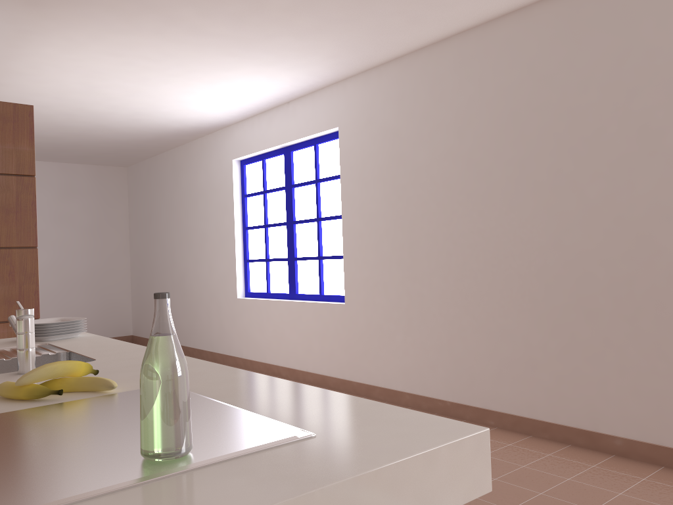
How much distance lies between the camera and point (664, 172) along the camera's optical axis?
9.29ft

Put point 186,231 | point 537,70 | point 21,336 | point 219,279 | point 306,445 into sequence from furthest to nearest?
point 186,231 → point 219,279 → point 537,70 → point 21,336 → point 306,445

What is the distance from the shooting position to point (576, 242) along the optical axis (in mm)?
3181

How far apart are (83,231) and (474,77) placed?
6118 mm

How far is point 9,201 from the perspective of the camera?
3183 millimetres

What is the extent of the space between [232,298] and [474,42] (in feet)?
11.8

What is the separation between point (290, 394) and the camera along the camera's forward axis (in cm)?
119

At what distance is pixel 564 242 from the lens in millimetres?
3235

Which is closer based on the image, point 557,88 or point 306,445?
point 306,445

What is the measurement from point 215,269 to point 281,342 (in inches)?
55.3

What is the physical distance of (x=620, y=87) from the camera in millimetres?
2985

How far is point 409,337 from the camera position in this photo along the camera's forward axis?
416cm

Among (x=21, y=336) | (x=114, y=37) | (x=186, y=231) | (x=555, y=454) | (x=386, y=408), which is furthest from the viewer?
(x=186, y=231)

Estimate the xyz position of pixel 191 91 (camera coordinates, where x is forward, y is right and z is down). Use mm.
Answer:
(4808, -1196, -1326)

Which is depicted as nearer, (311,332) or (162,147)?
(311,332)

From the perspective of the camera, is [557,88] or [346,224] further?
[346,224]

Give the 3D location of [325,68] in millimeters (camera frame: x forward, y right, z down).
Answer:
(4354, -81, -1372)

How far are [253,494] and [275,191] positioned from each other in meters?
5.02

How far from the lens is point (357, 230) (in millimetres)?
4556

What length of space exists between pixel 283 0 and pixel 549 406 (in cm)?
272

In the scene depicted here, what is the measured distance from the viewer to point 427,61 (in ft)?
13.0

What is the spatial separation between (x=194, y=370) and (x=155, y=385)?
734 mm

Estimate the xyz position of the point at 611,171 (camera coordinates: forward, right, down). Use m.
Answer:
(3.03, 1.43, -0.42)
